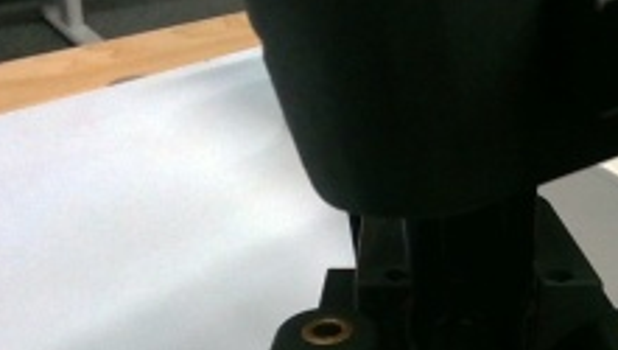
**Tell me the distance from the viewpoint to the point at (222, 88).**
roughly 46.2 centimetres

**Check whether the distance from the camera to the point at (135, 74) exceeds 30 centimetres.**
yes

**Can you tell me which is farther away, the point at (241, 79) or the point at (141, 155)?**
the point at (241, 79)

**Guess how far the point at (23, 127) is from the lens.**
roughly 39.5 centimetres

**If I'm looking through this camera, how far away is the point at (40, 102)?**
roughly 45.7 centimetres

